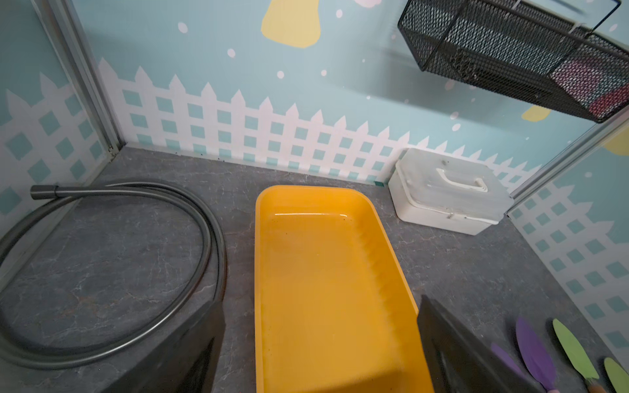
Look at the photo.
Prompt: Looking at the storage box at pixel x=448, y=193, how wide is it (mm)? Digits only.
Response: 179

